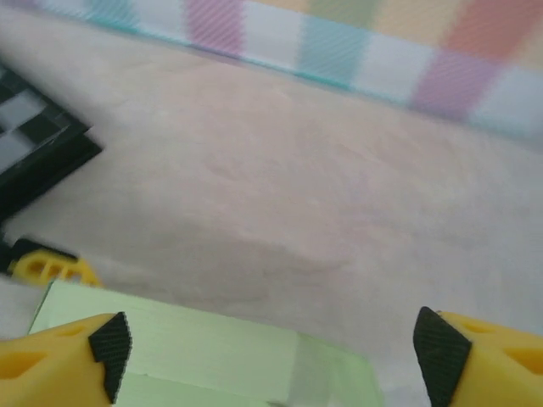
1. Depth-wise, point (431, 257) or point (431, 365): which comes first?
point (431, 365)
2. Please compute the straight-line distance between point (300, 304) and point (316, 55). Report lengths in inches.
about 13.7 inches
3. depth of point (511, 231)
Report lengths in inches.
about 15.1 inches
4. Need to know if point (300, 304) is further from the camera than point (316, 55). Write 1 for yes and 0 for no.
0
